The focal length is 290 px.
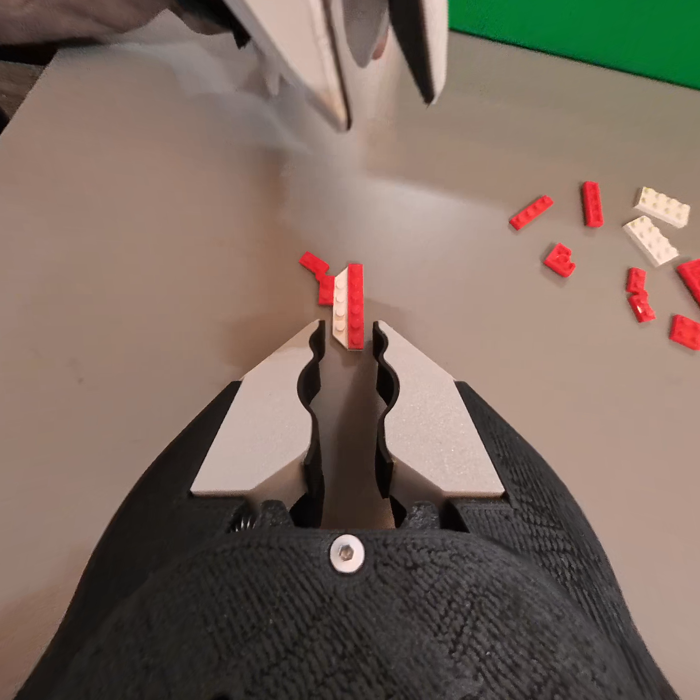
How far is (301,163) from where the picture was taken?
0.18 m

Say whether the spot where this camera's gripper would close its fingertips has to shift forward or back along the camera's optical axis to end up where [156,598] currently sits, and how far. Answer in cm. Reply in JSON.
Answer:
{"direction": "back", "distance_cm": 10.8}

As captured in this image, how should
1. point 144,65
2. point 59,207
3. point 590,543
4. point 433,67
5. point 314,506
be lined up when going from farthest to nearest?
point 144,65 → point 59,207 → point 314,506 → point 433,67 → point 590,543

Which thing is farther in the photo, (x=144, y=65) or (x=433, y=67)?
(x=144, y=65)

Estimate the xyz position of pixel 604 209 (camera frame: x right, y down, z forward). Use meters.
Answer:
(0.166, -0.091, 0.192)

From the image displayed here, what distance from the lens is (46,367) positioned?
14.3cm

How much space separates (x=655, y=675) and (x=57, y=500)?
0.635ft

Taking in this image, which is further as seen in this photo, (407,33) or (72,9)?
(72,9)

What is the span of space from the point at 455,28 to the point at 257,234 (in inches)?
8.97

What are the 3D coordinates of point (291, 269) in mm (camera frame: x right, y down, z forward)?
(-33, -45, 166)

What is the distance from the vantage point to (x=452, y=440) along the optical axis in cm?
7.5

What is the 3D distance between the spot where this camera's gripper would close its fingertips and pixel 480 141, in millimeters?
163

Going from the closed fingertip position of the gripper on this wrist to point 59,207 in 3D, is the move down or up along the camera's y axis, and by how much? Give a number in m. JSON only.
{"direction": "up", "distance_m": 0.067}

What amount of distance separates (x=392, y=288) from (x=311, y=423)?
10.9cm

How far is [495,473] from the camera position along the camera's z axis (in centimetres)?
6.7

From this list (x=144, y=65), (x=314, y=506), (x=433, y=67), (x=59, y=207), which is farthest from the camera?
(x=144, y=65)

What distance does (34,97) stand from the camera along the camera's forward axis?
18.3 centimetres

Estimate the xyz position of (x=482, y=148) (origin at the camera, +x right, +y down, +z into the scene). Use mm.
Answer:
(90, -136, 198)

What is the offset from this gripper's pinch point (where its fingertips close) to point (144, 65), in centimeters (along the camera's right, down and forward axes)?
(-13.7, -17.6, 4.3)

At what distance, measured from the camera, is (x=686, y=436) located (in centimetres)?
15.6

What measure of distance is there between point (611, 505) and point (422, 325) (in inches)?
5.03

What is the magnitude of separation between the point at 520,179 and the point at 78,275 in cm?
26.9

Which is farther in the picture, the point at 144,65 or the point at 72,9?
the point at 144,65

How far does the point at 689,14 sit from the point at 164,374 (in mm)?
389

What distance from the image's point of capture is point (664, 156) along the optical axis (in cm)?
20.7

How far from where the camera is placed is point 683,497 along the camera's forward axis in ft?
0.49

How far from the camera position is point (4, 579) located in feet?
0.40
